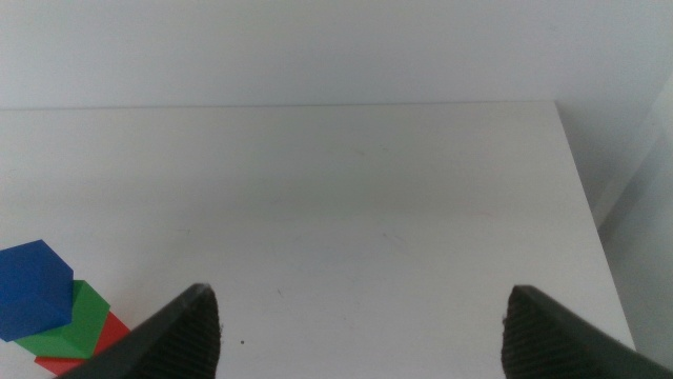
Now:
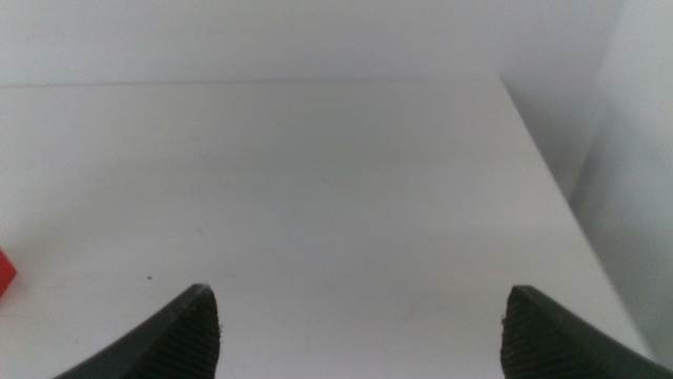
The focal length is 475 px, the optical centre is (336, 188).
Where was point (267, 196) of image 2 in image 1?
[335, 260]
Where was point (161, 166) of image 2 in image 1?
[237, 218]
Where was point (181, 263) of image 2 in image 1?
[266, 333]
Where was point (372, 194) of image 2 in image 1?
[431, 264]
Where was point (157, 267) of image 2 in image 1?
[246, 336]
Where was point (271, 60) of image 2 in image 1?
[332, 90]
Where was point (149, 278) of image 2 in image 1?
[241, 346]
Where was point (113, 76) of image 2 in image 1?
[180, 99]
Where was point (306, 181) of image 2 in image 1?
[370, 244]
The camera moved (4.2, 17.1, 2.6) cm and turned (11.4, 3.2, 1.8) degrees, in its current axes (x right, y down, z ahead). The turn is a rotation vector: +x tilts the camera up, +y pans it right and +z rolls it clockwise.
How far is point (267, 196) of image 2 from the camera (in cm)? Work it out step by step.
Same point in image 1: (335, 260)
Lens distortion: small
Without the rotation = (335, 260) rotated by (-11.4, -3.2, -1.8) degrees = (312, 362)
Shift in y = 362 - 196 = 166 px
Pixels from centre = 362 - 188 = 174 px
Depth = (focal length * move down - pixels from centre * move ahead) / shift = (475 * 17.1 - 174 * 2.6) / 166 = (8122.5 - 452.4) / 166 = 7670.1 / 166 = 46.2 cm
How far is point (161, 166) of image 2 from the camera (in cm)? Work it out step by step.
Same point in image 1: (237, 218)
Lens distortion: small
Without the rotation = (237, 218) rotated by (-11.4, -3.2, -1.8) degrees = (208, 320)
Shift in y = 320 - 166 = 154 px
Pixels from centre = 320 - 188 = 132 px
Depth = (focal length * move down - pixels from centre * move ahead) / shift = (475 * 17.1 - 132 * 2.6) / 154 = (8122.5 - 343.2) / 154 = 7779.3 / 154 = 50.5 cm
